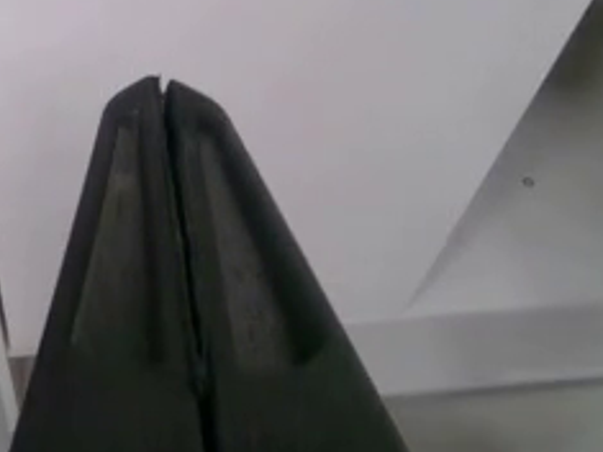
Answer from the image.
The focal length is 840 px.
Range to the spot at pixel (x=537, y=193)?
Approximately 0.623 m.
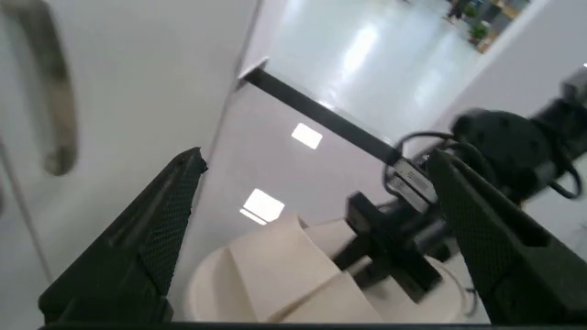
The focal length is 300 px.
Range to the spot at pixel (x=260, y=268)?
Approximately 0.265 m.
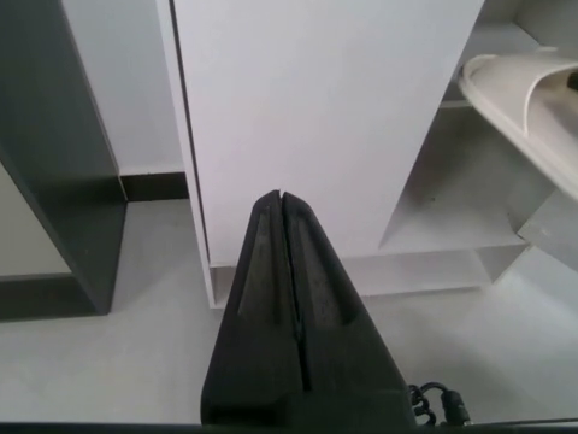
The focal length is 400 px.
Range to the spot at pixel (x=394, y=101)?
Approximately 0.392 m.
